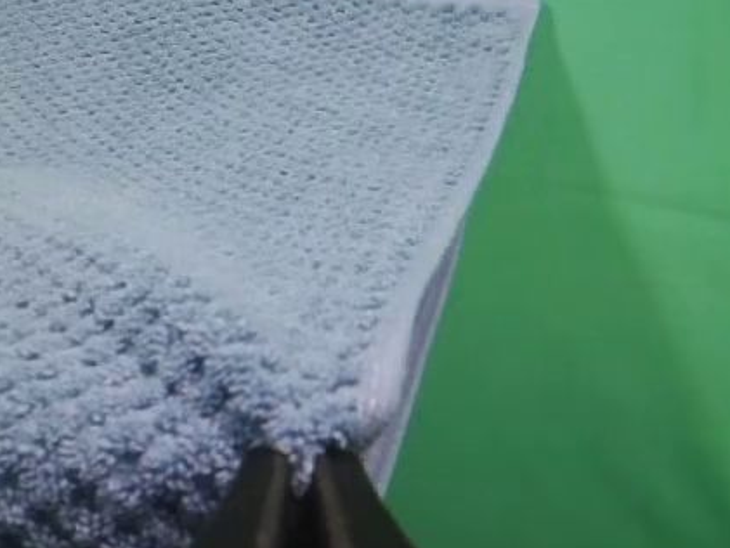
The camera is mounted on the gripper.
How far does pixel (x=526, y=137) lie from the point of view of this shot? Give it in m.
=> Approx. 0.380 metres
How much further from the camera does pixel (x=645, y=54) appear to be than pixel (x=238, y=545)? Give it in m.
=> Approx. 0.301 metres
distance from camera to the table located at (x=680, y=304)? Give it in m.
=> Approx. 0.356 metres
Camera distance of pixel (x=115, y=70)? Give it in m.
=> Approx. 0.344 metres
